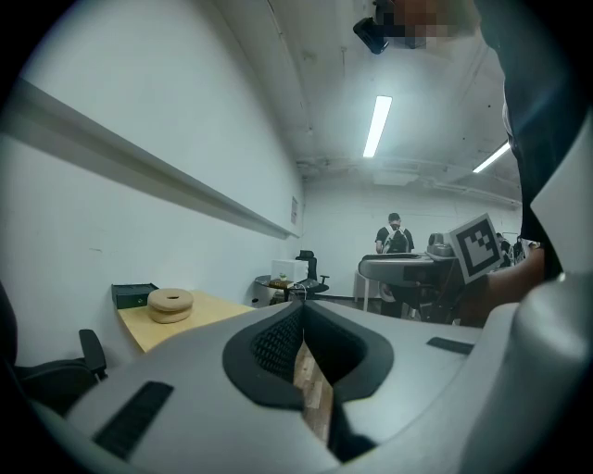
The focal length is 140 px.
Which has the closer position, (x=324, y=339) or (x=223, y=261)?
(x=324, y=339)

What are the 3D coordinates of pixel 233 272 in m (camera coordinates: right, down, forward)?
(-0.663, 0.382, 1.318)

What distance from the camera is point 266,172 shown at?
5.370ft

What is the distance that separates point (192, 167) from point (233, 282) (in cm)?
110.3

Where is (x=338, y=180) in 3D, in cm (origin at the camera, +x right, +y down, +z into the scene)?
(102.1, -140.5, 336.0)

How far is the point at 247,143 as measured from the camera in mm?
1216

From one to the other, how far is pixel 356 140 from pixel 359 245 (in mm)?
2174

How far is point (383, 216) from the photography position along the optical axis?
297.5 cm

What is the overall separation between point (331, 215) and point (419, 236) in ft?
7.20

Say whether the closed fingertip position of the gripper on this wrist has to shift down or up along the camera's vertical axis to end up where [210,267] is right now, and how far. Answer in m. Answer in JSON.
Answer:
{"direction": "down", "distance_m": 0.217}

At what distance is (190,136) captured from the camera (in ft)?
2.05

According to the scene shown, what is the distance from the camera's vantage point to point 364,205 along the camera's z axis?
10.224 ft

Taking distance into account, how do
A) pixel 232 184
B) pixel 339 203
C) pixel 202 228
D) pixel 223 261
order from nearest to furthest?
1. pixel 202 228
2. pixel 232 184
3. pixel 223 261
4. pixel 339 203

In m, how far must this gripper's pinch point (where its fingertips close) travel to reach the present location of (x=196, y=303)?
0.89

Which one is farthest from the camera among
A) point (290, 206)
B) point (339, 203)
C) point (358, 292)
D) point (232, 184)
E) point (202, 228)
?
point (339, 203)

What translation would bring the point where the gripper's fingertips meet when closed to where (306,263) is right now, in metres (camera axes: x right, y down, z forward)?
(0.093, 0.319, 1.695)

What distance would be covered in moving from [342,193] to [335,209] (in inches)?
18.32

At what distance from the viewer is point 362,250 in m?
2.98

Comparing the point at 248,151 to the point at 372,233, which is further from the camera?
the point at 372,233

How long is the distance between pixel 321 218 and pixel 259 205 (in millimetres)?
2066

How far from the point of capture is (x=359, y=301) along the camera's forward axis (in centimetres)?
280.2

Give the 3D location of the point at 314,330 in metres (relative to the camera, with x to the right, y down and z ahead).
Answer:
(0.012, 0.070, 0.091)

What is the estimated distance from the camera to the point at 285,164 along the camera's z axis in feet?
7.48

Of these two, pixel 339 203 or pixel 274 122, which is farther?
pixel 339 203

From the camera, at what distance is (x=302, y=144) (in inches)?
94.56

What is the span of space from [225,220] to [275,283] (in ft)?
2.58

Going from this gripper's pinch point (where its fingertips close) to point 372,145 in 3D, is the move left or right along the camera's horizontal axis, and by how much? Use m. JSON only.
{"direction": "right", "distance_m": 1.180}
